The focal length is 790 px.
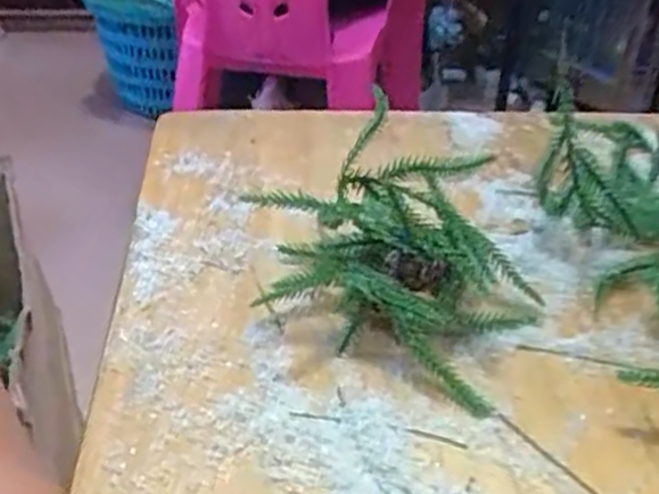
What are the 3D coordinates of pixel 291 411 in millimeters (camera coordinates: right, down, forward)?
(-16, 69, 331)

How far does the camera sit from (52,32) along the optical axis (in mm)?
2624

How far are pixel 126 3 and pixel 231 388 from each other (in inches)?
70.84

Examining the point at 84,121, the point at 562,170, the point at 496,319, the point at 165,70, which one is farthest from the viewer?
the point at 84,121

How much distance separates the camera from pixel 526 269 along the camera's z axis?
1.377 ft

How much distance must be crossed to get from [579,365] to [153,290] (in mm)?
208

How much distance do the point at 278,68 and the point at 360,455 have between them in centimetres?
140.9

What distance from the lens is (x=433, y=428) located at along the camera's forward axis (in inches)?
12.99

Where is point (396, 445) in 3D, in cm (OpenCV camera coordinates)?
(2.7, 8.0, 32.1)

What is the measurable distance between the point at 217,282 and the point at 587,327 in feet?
0.603

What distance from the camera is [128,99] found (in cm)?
219.6

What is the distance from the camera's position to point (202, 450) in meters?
0.317

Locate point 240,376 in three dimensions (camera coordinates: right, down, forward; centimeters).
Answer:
(-3.9, 5.7, 35.2)

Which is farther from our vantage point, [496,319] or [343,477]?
[496,319]

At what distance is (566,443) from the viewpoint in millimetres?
329

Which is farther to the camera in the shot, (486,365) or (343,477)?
(486,365)

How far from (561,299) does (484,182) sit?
0.118m

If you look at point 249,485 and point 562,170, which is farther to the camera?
point 562,170

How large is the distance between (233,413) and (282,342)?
5.1cm

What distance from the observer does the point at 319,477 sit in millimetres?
307

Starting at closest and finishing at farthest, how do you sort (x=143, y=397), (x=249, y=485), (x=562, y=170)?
(x=249, y=485), (x=143, y=397), (x=562, y=170)

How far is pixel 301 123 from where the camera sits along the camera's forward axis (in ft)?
1.838

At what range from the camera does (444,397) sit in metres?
0.344
